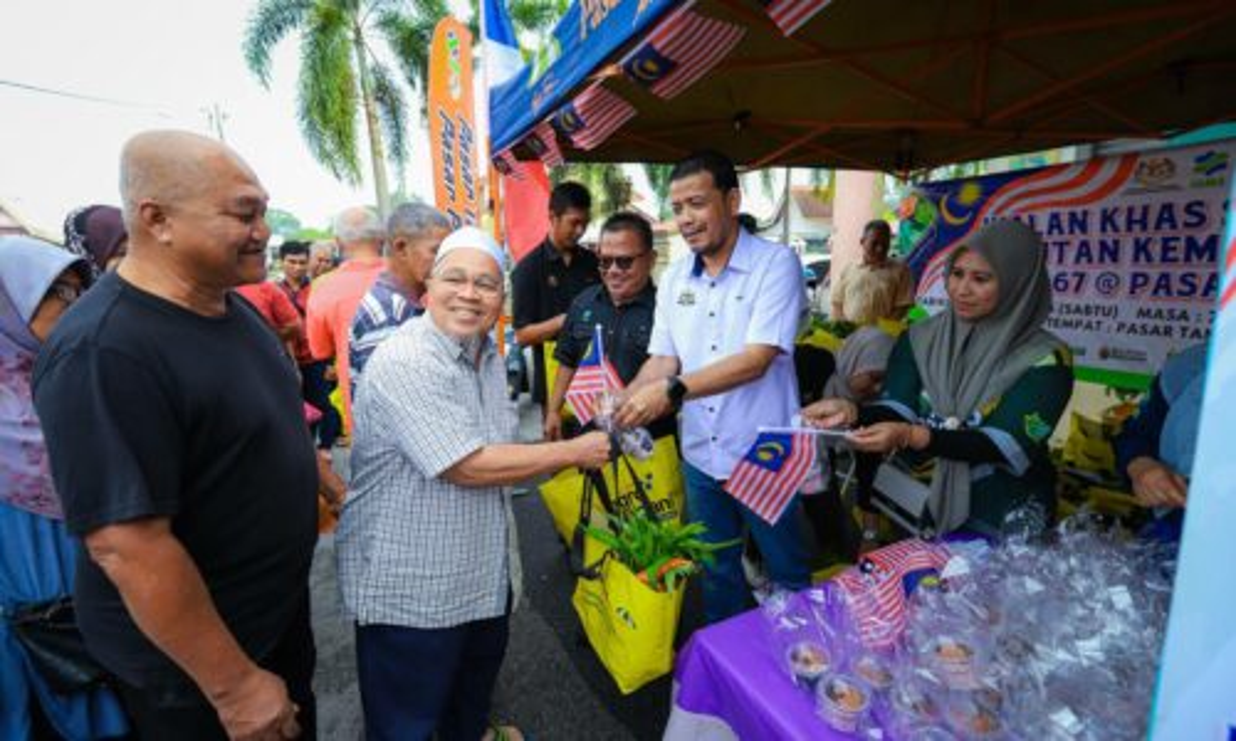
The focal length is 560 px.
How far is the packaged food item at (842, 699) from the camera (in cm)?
118.1
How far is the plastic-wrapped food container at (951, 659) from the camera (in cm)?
120.0
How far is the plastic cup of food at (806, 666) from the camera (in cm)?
130.1
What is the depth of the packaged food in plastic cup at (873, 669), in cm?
126.1
